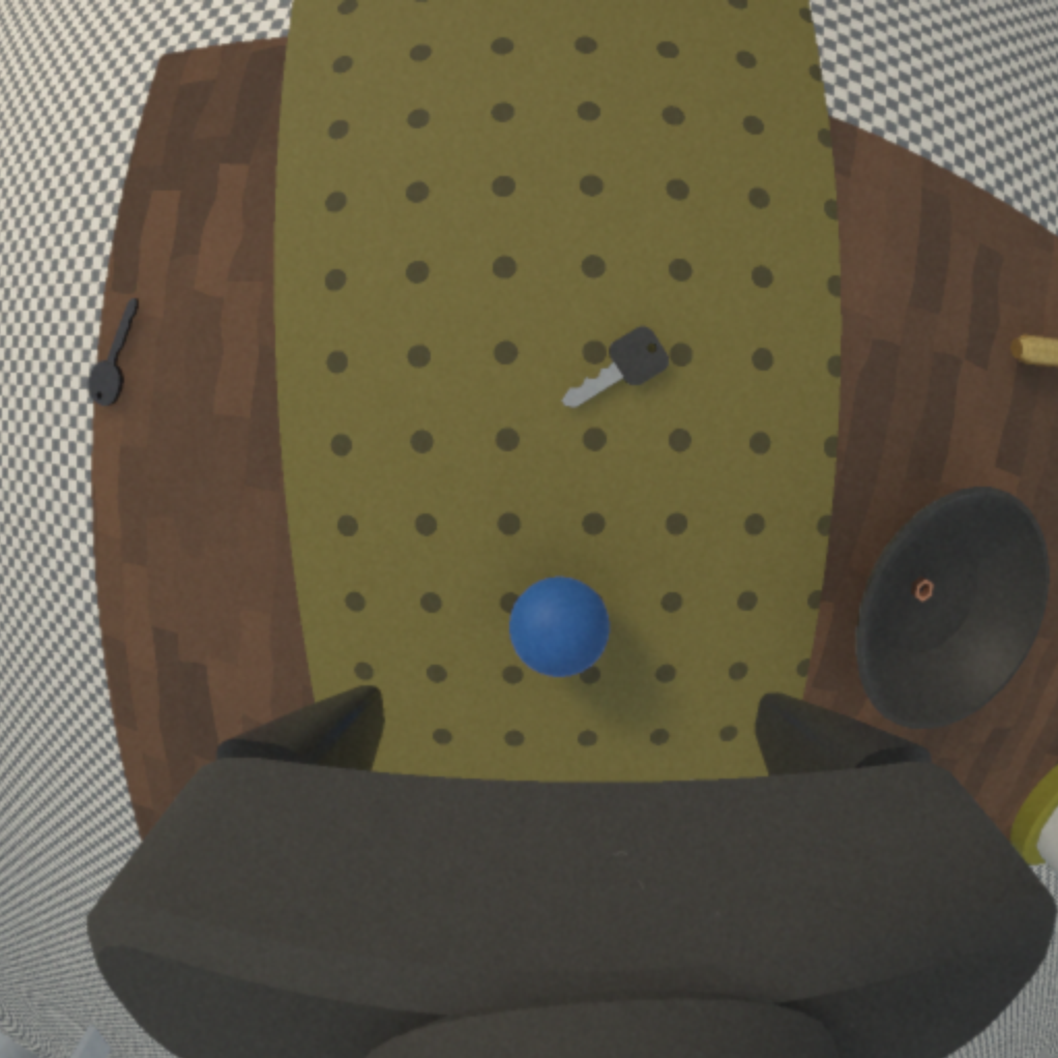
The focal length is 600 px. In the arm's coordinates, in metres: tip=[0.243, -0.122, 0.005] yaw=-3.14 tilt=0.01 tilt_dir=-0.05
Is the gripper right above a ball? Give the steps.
Ball: pixel (560, 626)
Spot straight below the gripper: (567, 627)
Gap right in the picture ≈ -0.002 m
Gap up in the picture ≈ 0.001 m
Picture right, in the arm's axes = (cos(yaw), sin(yaw)) = (cos(-3.14), sin(-3.14)) = (-1.000, -0.002)
Picture up, in the arm's axes = (-sin(yaw), cos(yaw)) = (0.002, -1.000)
Move = gap right * picture right + gap up * picture up = -0.002 * (-1.000, -0.002) + 0.001 * (0.002, -1.000) = (0.002, -0.001) m
Goal = tip + move = (0.243, -0.122) + (0.002, -0.001) = (0.245, -0.123) m
Distance to move = sqrt(0.002^2 + (-0.001)^2) = 0.002 m
Lined up (within 0.02 m)? 0.002 < 0.02, so yes
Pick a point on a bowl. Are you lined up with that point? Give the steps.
Bowl: pixel (961, 613)
Spot straight below the gripper: (567, 627)
Gap right in the picture ≈ 0.206 m
Gap up in the picture ≈ -0.007 m, ignoring height (the point only appears above the landing spot because of the viewpoint)
Picture right, in the arm's axes = (cos(yaw), sin(yaw)) = (cos(-3.14), sin(-3.14)) = (-1.000, -0.002)
Picture up, in the arm's axes = (-sin(yaw), cos(yaw)) = (0.002, -1.000)
Move = gap right * picture right + gap up * picture up = 0.206 * (-1.000, -0.002) + (-0.007) * (0.002, -1.000) = (-0.206, 0.007) m
Goal = tip + move = (0.243, -0.122) + (-0.206, 0.007) = (0.037, -0.115) m
Distance to move = sqrt((-0.206)^2 + 0.007^2) = 0.206 m
Lined up (within 0.02 m)? 0.206 >= 0.02, so no
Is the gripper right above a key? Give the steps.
Key: pixel (624, 365)
Spot straight below the gripper: (567, 627)
Gap right in the picture ≈ 0.021 m
Gap up in the picture ≈ 0.095 m
Picture right, in the arm's axes = (cos(yaw), sin(yaw)) = (cos(-3.14), sin(-3.14)) = (-1.000, -0.002)
Picture up, in the arm's axes = (-sin(yaw), cos(yaw)) = (0.002, -1.000)
Move = gap right * picture right + gap up * picture up = 0.021 * (-1.000, -0.002) + 0.095 * (0.002, -1.000) = (-0.021, -0.095) m
Goal = tip + move = (0.243, -0.122) + (-0.021, -0.095) = (0.222, -0.217) m
Distance to move = sqrt((-0.021)^2 + (-0.095)^2) = 0.097 m
Lined up (within 0.02 m)? 0.097 >= 0.02, so no
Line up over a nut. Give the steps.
Nut: pixel (926, 589)
Spot straight below the gripper: (567, 627)
Gap right in the picture ≈ 0.176 m
Gap up in the picture ≈ 0.006 m
Picture right, in the arm's axes = (cos(yaw), sin(yaw)) = (cos(-3.14), sin(-3.14)) = (-1.000, -0.002)
Picture up, in the arm's axes = (-sin(yaw), cos(yaw)) = (0.002, -1.000)
Move = gap right * picture right + gap up * picture up = 0.176 * (-1.000, -0.002) + 0.006 * (0.002, -1.000) = (-0.176, -0.006) m
Goal = tip + move = (0.243, -0.122) + (-0.176, -0.006) = (0.067, -0.128) m
Distance to move = sqrt((-0.176)^2 + (-0.006)^2) = 0.176 m
Lined up before moving (within 0.02 m)? 0.176 >= 0.02, so no
